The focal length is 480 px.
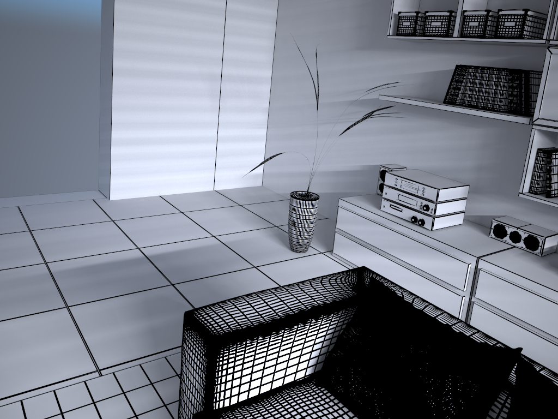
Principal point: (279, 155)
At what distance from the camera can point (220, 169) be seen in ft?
16.4

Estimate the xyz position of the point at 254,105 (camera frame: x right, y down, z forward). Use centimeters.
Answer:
(-26, -53, 507)

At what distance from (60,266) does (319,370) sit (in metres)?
1.98

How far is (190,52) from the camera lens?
452cm

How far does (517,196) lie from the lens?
118 inches

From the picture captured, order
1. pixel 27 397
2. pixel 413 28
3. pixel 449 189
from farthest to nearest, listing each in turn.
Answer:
1. pixel 413 28
2. pixel 449 189
3. pixel 27 397

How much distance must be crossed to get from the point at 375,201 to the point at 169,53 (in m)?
2.31

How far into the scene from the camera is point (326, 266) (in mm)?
3416

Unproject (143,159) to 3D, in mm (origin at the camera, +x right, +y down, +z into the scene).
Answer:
(-1266, 33, 4489)

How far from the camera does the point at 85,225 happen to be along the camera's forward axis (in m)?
3.75

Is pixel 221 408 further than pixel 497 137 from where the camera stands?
No

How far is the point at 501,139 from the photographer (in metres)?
3.08

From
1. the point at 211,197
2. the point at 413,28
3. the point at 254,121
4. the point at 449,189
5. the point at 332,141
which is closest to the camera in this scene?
the point at 449,189

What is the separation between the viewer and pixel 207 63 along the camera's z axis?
15.3 ft

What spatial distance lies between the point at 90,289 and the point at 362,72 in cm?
264

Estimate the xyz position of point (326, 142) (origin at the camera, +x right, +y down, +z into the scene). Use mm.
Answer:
(437, -129, 4454)

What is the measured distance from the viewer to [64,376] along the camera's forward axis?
206cm

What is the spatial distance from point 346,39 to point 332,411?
10.5 ft

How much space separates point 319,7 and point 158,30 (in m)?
1.48

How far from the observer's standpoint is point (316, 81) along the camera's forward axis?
4.53 metres

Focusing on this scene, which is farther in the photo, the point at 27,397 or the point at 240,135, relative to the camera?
the point at 240,135

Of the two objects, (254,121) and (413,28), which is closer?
(413,28)

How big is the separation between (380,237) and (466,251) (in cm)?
61
